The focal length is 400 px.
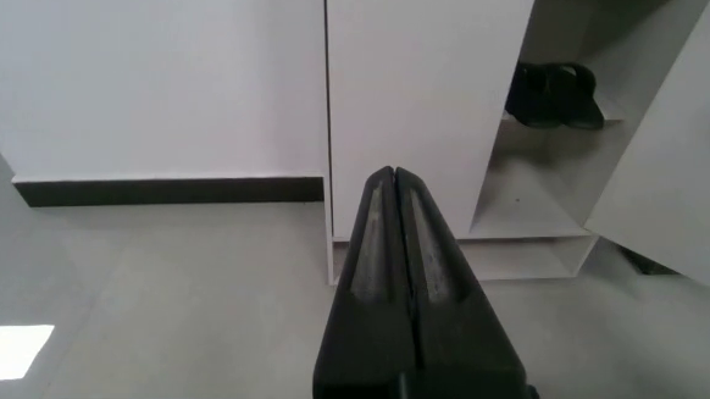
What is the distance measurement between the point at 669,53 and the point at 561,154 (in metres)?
0.276

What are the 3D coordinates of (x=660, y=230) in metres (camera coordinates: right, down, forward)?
(0.464, 0.046, 0.589)

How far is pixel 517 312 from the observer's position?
2.263 feet

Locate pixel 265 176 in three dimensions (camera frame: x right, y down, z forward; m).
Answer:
(-0.188, -0.048, 0.835)

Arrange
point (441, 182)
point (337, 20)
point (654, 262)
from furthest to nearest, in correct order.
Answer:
1. point (654, 262)
2. point (441, 182)
3. point (337, 20)

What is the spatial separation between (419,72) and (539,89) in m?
0.242

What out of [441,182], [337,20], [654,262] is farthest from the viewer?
[654,262]

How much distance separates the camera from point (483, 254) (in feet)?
2.489

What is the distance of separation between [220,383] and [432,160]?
1.496ft

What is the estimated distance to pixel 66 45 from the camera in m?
0.651

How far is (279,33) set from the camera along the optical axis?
658 millimetres

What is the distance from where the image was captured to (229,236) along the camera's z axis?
2.614 feet

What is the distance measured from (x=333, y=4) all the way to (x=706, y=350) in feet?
2.614

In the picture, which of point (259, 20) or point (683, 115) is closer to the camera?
point (683, 115)

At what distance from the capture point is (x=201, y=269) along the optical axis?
2.422ft

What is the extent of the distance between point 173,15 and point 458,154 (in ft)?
1.625

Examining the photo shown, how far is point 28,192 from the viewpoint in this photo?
818 millimetres

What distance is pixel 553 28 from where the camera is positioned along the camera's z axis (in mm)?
695

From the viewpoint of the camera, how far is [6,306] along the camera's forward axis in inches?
26.57

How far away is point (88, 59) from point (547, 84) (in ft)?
2.450

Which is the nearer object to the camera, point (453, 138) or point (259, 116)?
point (453, 138)

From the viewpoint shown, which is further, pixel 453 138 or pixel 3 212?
pixel 3 212

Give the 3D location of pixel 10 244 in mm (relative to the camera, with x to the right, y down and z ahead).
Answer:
(-667, 87, 771)
